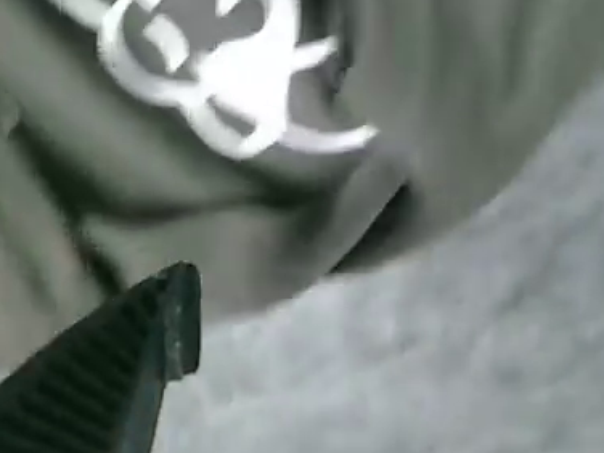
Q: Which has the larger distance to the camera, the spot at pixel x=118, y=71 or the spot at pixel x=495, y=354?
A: The spot at pixel x=495, y=354
